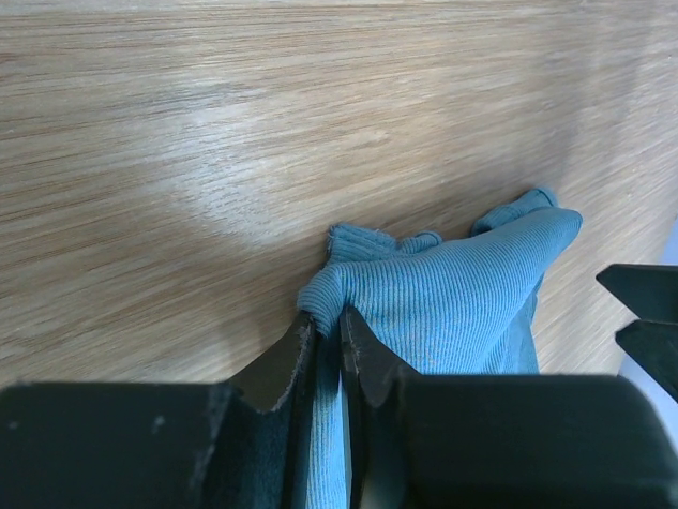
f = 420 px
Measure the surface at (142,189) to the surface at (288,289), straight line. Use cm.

6.2 centimetres.

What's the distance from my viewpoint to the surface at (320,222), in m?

0.150 metres.

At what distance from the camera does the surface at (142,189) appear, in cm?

10.8 centimetres.

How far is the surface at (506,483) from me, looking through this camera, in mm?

29 millimetres.

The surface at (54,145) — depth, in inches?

3.7 inches.

